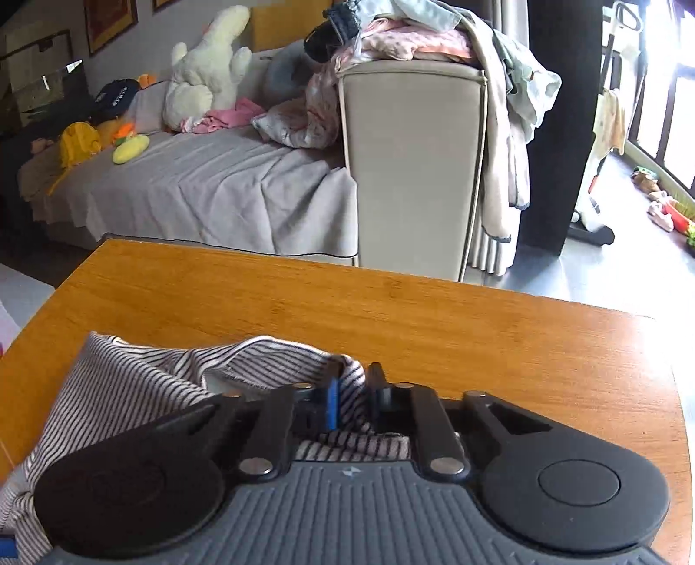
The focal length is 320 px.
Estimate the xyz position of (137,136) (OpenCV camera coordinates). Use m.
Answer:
(-0.936, -0.695, 1.066)

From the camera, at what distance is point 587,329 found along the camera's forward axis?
179 millimetres

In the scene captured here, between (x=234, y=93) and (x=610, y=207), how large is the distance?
205.2cm

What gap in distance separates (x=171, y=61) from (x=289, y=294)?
61.56 inches

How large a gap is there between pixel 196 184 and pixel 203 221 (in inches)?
4.04

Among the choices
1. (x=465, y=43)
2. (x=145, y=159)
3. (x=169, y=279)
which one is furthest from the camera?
(x=145, y=159)

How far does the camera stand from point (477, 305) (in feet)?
0.674

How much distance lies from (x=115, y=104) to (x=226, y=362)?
1.995 meters

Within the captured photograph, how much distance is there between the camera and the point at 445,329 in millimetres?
193

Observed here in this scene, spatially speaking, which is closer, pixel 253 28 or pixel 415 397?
pixel 415 397

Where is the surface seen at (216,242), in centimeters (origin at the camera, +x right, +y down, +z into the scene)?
(-35.2, -13.7, 79.1)

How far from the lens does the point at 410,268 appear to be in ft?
2.173

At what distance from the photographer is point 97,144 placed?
49.06 inches

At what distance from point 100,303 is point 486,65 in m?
0.648

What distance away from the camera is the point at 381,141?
0.511 meters

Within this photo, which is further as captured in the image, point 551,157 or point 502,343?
point 551,157

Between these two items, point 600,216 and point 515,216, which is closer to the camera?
point 515,216

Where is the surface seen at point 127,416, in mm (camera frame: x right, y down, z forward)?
(-95, 51, 107)

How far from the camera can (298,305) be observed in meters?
0.218

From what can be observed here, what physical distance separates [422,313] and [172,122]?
4.881 feet

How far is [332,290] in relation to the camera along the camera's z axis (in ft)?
0.740

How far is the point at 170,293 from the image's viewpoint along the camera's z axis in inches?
9.43

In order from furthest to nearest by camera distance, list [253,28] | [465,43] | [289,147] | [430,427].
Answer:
1. [253,28]
2. [289,147]
3. [465,43]
4. [430,427]
